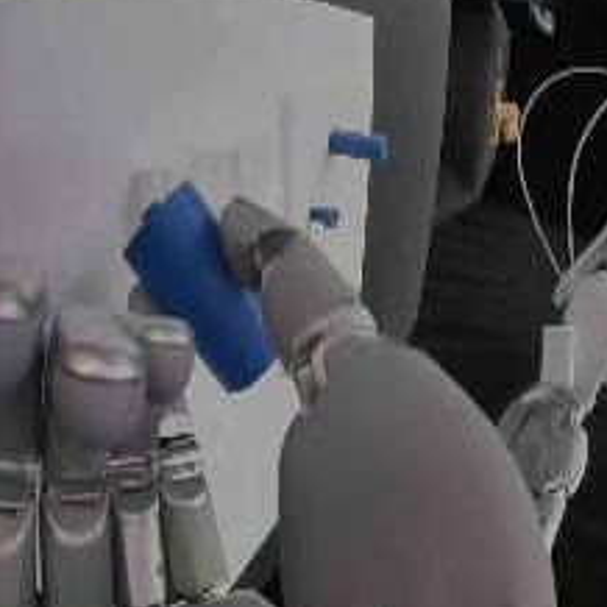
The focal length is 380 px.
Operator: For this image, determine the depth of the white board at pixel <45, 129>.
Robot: Approximately 4.3 inches.
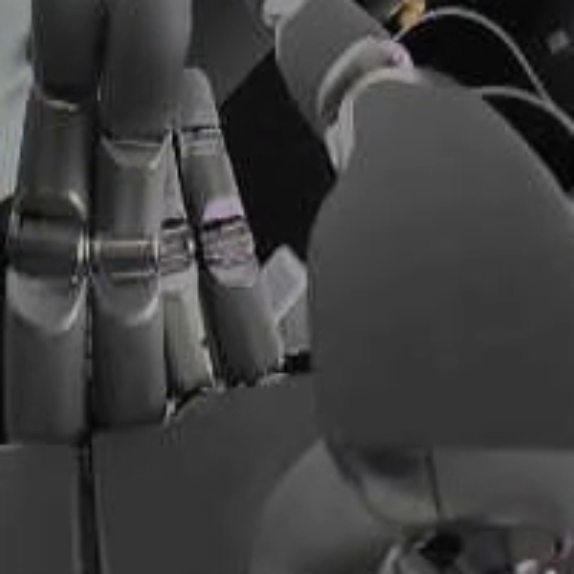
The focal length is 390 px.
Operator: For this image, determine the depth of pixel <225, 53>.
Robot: Approximately 18.0 inches.
